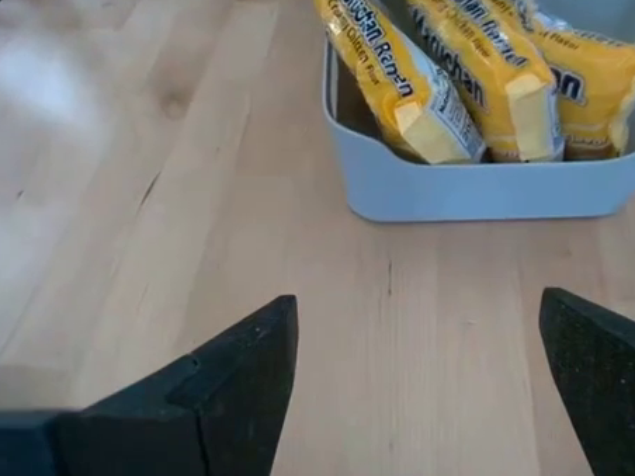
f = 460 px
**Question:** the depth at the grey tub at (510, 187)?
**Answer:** 23.8cm

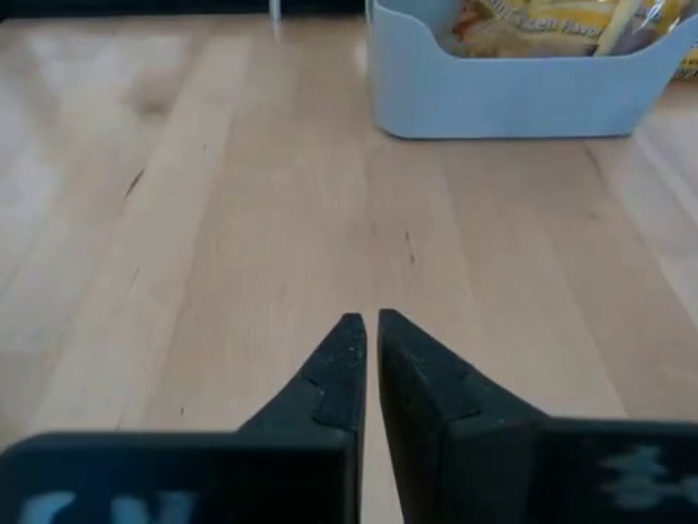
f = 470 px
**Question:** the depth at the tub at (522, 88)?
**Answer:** 29.8cm

